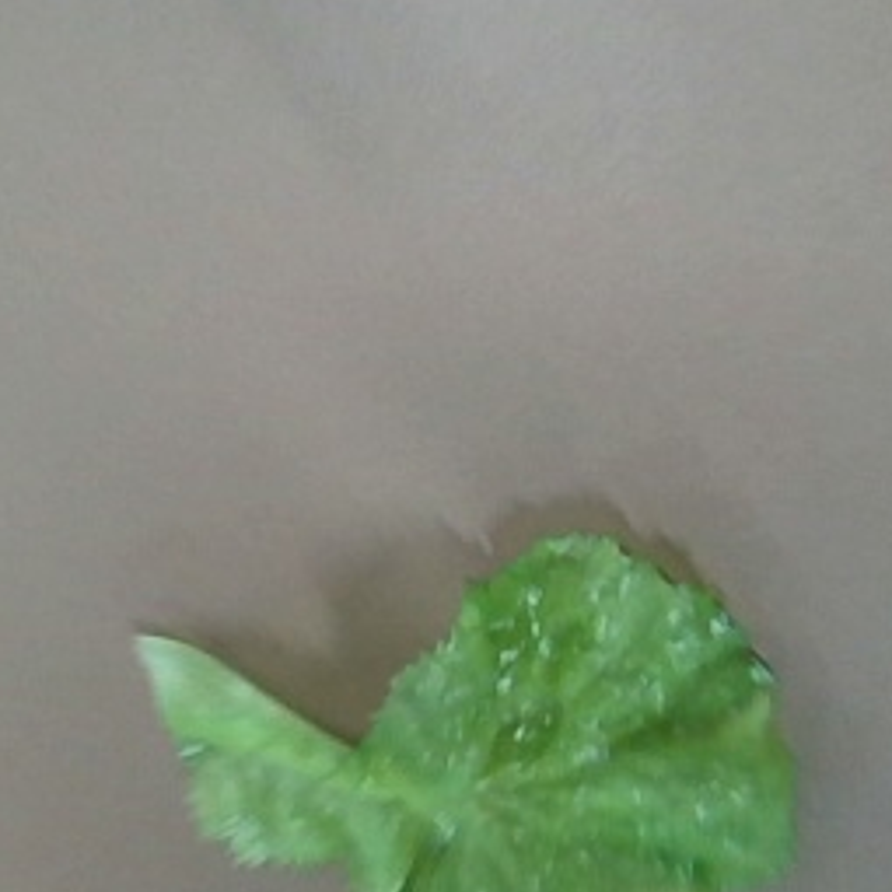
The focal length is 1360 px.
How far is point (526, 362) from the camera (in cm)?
32.7
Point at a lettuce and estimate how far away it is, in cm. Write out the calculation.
Position in the image: (575, 771)
Edges: (238, 857), (776, 727)
Size in the image = sqrt((776 - 238)**2 + (857 - 727)**2) = 553 px
Real size ~ 14.6 cm
Distance = focal length * real size / size in the image = 1360 * 14.6 / 553 = 35.9 cm
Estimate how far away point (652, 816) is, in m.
0.339
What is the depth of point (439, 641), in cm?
34.7
